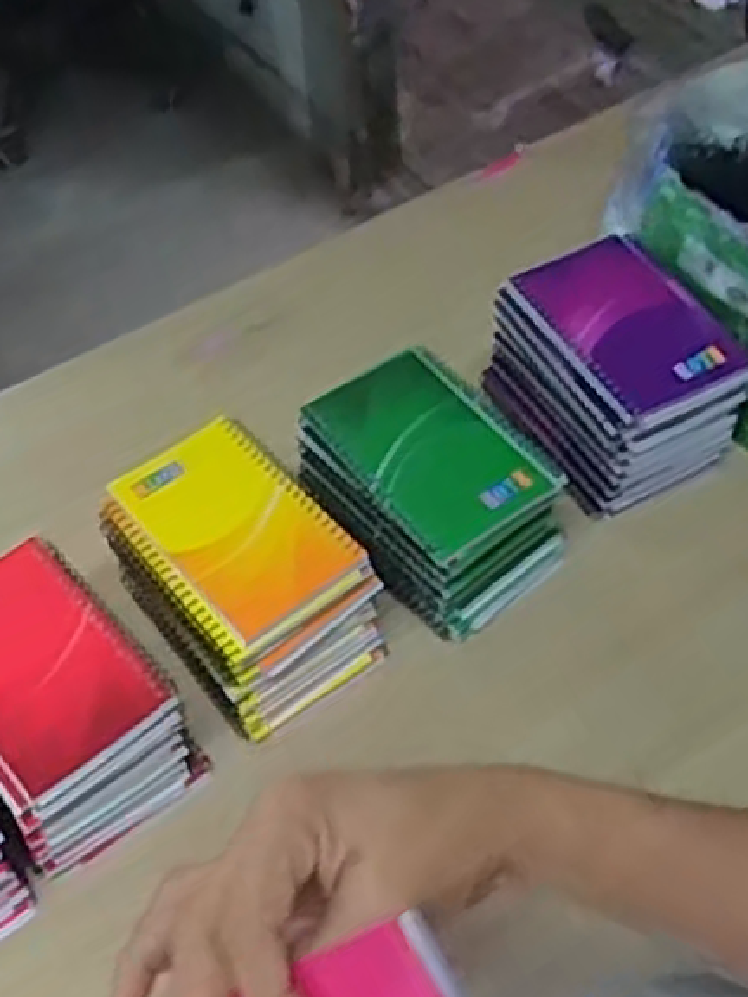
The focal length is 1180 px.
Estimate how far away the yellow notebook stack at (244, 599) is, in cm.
64.4
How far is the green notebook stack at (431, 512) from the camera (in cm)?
66.8
